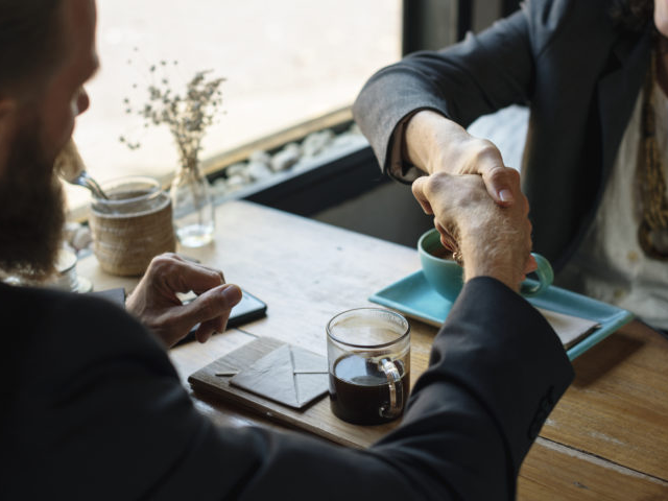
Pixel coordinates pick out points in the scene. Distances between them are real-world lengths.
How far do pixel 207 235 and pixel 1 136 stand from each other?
3.15ft

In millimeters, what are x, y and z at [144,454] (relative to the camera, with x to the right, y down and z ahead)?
(-146, 157, 580)

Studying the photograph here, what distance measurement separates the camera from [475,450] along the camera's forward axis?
698 mm

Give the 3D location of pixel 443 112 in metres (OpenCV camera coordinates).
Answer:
(0.21, -0.27, 1.47)

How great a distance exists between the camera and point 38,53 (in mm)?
614

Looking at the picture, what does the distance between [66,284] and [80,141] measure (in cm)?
82

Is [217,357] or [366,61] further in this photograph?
[366,61]

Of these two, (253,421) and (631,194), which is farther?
(631,194)

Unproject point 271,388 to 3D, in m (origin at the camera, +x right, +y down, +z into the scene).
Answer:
(-0.09, 0.19, 1.04)

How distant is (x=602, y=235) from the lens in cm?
172

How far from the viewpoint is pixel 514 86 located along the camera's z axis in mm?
1735

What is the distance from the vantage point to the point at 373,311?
1.04 meters

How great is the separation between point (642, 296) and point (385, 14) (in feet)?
5.12

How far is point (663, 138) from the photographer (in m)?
1.68

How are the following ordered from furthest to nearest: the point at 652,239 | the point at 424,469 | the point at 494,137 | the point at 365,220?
the point at 365,220
the point at 494,137
the point at 652,239
the point at 424,469

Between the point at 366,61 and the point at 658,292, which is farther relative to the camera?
the point at 366,61

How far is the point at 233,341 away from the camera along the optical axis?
120 cm

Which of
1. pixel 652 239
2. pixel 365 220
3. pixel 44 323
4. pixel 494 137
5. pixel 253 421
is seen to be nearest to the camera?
pixel 44 323

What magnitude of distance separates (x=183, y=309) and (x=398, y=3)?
2.02 m

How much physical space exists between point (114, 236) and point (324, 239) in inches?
16.4

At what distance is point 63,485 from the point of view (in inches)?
21.9

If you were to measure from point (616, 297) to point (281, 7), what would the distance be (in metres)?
1.45

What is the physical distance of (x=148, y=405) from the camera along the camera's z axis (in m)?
0.59
